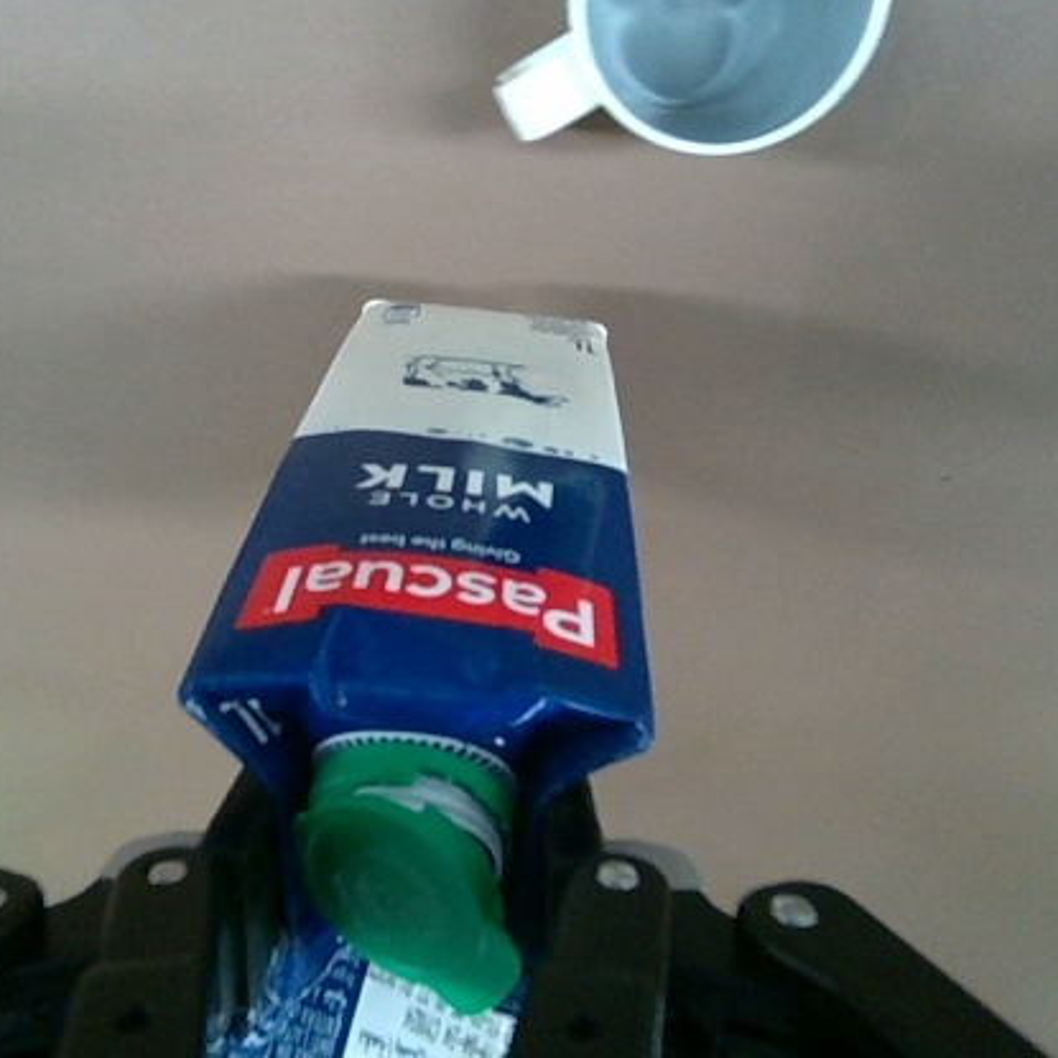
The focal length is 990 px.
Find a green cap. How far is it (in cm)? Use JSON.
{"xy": [406, 822], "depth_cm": 12.8}
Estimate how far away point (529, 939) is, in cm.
13.8
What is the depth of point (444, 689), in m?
0.13
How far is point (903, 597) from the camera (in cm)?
44.3
